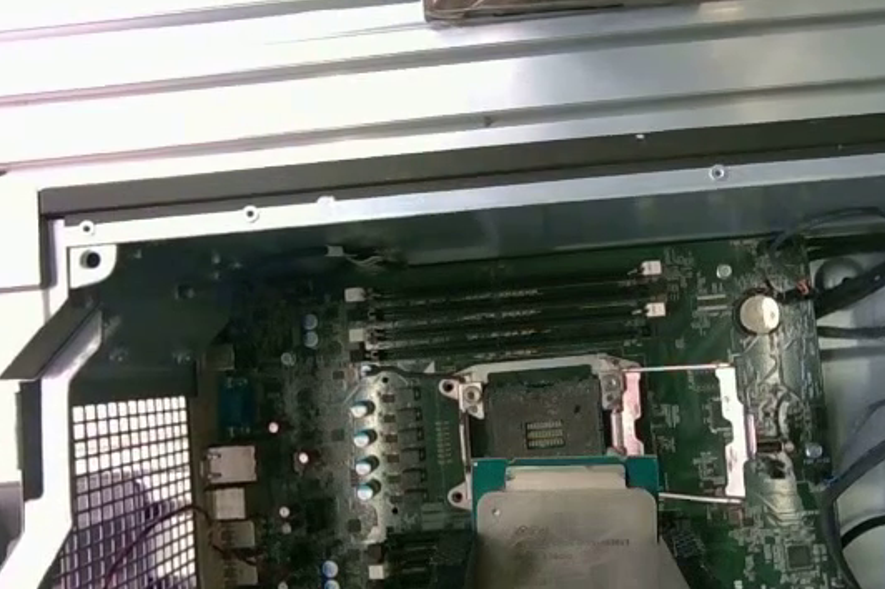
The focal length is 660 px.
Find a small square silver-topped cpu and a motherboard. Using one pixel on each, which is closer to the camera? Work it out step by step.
Small square silver-topped cpu: at (566, 569), depth ~ 15.8 cm
Motherboard: at (370, 378), depth ~ 33.8 cm
Comparison: 15.8 < 33.8
Answer: small square silver-topped cpu
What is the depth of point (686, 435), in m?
0.333
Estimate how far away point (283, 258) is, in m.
0.297
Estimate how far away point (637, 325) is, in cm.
33.4
